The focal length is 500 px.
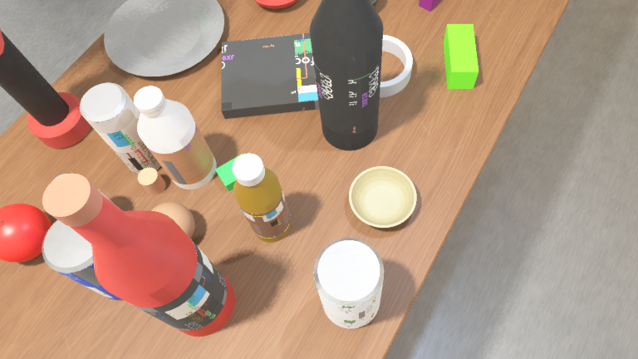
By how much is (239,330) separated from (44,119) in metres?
0.376

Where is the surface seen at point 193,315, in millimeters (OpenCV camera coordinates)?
(-122, 132, 489)

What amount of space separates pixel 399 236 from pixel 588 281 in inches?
40.01

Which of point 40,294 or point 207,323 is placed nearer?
point 207,323

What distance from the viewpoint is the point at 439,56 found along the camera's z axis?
2.365 ft

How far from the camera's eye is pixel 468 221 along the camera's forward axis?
146.1cm

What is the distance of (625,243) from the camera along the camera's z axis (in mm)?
1396

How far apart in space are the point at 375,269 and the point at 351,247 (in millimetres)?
31

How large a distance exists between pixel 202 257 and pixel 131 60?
1.333ft

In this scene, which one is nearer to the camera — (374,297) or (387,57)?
(374,297)

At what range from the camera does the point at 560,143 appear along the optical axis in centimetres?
155.4

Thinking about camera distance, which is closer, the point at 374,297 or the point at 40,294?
the point at 374,297

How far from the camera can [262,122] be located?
69.2 centimetres

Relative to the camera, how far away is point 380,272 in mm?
461

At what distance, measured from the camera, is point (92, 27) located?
1926 mm

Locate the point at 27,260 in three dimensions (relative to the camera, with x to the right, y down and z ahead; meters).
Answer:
(-0.360, 0.100, 0.626)

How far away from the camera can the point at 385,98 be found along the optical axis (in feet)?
2.279
